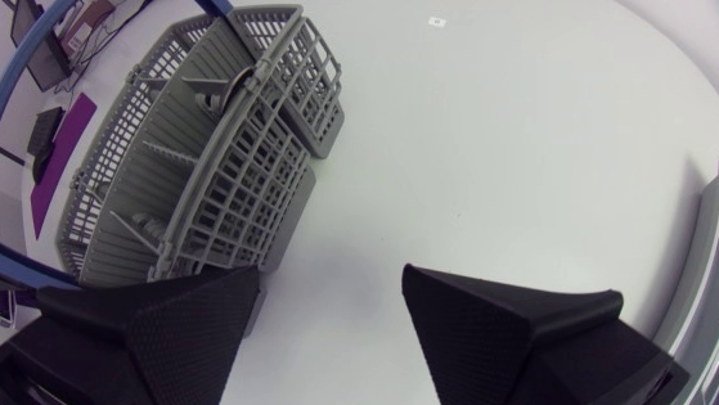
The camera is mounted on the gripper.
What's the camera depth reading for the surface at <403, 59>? Close to 26.1 cm.
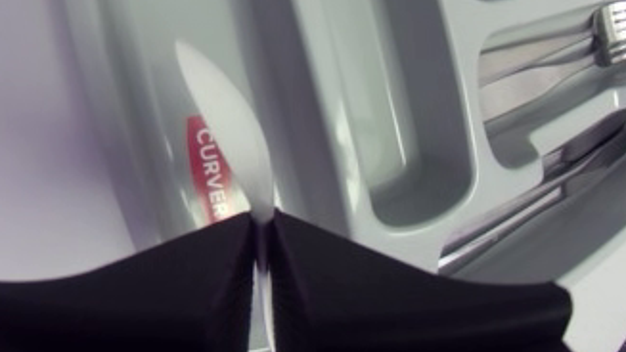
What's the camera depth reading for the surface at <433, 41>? Close to 14.3 cm.
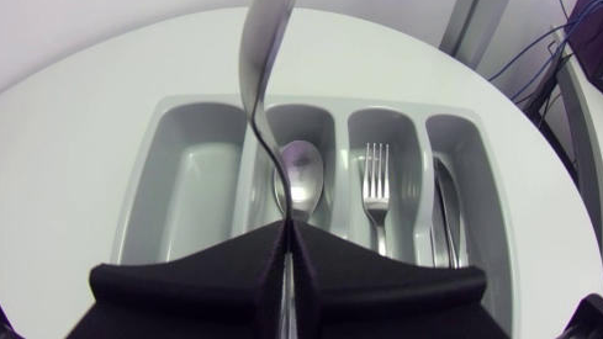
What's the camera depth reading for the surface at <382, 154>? Close to 23.9 cm.
